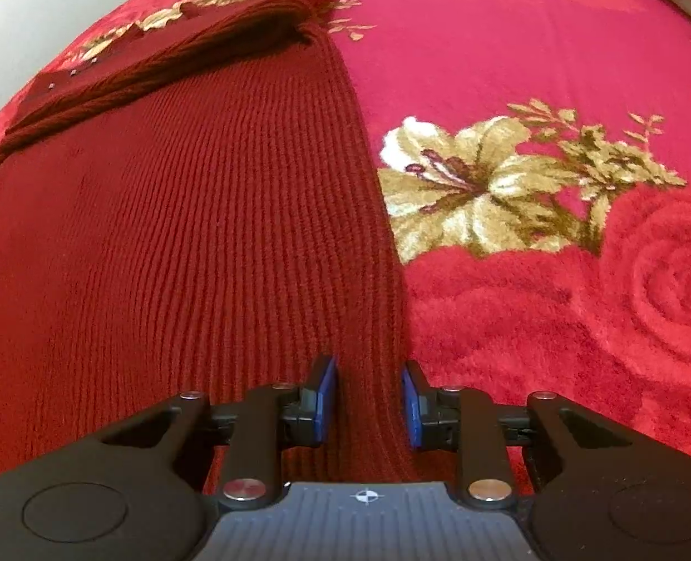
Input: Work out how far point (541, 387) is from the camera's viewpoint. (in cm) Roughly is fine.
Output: Approximately 16cm.
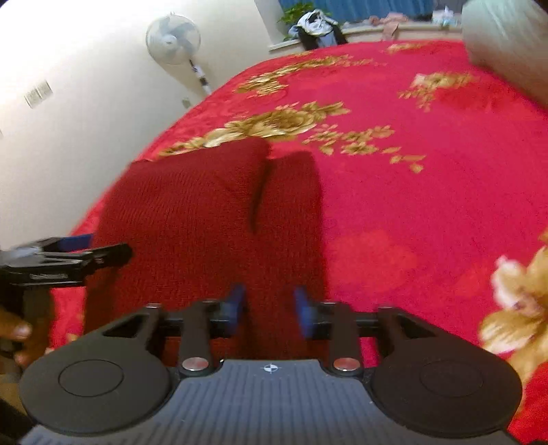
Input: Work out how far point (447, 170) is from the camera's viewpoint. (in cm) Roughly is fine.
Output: Approximately 27cm.
